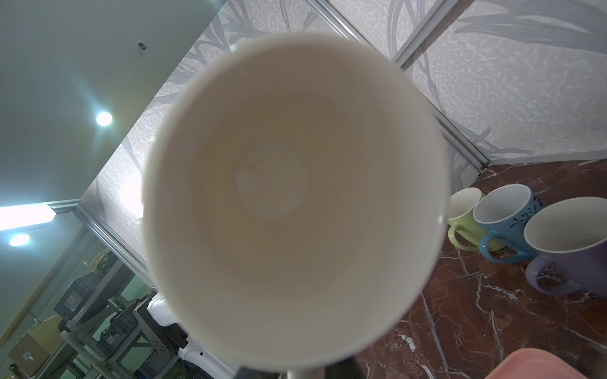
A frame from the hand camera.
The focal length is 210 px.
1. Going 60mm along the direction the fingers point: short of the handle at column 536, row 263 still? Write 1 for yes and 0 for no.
1
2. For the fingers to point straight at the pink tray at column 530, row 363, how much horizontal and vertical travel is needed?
301mm right, 222mm down.
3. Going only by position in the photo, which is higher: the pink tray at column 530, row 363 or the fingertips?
The fingertips.
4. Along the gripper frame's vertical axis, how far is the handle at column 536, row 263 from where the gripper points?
116mm down.
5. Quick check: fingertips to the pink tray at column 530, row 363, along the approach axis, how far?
93mm.
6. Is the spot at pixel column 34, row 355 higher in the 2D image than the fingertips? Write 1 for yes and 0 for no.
0.
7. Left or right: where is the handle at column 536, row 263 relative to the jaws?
Right.
